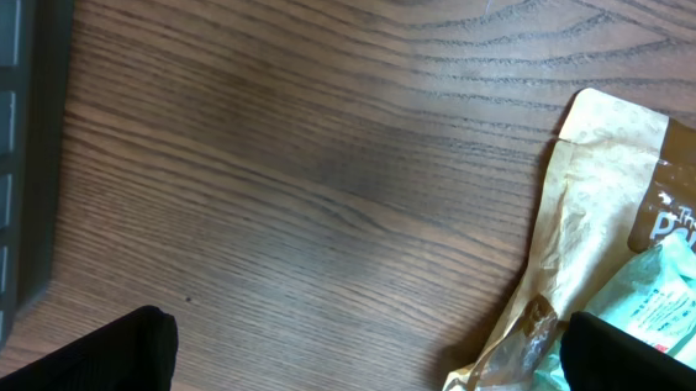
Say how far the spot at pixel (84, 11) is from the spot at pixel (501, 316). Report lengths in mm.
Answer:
approx 270 mm
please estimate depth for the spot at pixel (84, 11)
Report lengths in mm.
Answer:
The depth is 197 mm.
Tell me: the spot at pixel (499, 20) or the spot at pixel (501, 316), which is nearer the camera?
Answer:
The nearer one is the spot at pixel (499, 20).
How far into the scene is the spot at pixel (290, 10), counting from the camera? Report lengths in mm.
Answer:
That's 189 mm.
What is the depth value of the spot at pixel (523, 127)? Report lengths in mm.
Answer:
Estimated at 196 mm.
